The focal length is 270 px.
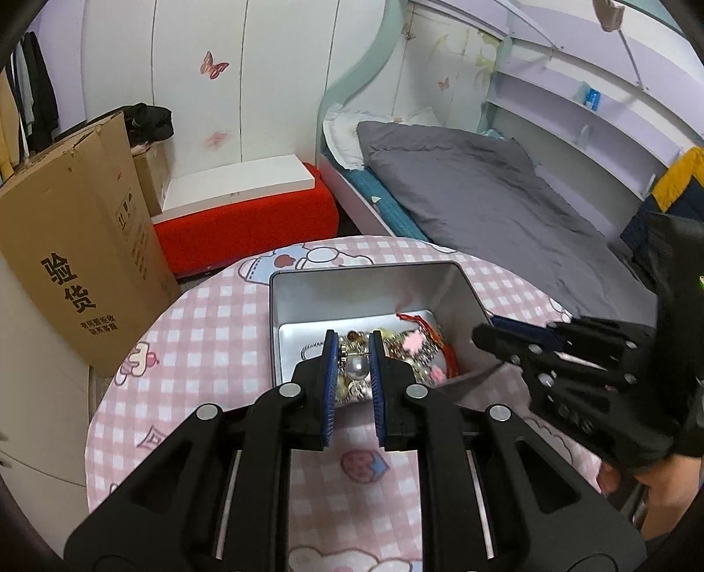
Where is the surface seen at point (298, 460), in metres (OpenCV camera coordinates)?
(-0.037, 0.126, 0.147)

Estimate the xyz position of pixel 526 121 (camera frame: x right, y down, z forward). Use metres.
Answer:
(1.066, -0.923, 1.247)

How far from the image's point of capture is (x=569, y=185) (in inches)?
44.01

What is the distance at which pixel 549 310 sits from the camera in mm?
270

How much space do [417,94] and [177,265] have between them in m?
1.439

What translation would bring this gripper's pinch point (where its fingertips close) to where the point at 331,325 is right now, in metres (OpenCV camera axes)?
(-0.019, 0.011, 0.096)

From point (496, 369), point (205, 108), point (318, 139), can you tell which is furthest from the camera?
point (318, 139)

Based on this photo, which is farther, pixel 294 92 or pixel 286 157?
pixel 286 157

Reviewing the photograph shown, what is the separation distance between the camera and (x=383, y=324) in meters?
0.234

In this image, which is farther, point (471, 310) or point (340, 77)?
point (340, 77)

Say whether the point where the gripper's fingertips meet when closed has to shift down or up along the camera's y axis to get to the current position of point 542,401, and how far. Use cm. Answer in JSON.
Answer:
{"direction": "down", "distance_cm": 2.3}

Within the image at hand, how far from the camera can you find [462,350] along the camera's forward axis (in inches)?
7.82

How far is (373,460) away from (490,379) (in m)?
0.123

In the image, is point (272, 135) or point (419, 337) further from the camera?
point (272, 135)

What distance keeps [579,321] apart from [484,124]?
1.859 metres

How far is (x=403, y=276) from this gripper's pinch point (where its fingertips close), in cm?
8.8

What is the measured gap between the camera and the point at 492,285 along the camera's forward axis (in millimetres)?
289

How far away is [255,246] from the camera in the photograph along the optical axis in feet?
3.515

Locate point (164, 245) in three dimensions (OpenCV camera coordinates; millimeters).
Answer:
(-719, -97, 850)

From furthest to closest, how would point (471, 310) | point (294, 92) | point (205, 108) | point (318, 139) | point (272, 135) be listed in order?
point (318, 139) > point (272, 135) > point (294, 92) > point (205, 108) > point (471, 310)

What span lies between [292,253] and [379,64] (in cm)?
122.2

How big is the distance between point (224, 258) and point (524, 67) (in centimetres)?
197.9

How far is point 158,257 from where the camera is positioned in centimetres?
76.7

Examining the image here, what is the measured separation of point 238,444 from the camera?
60mm

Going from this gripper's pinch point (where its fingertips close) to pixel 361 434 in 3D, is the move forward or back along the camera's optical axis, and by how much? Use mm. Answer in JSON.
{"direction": "forward", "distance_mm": 35}

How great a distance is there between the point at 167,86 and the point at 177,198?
19.70 inches

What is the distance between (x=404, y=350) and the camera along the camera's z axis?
0.648 ft
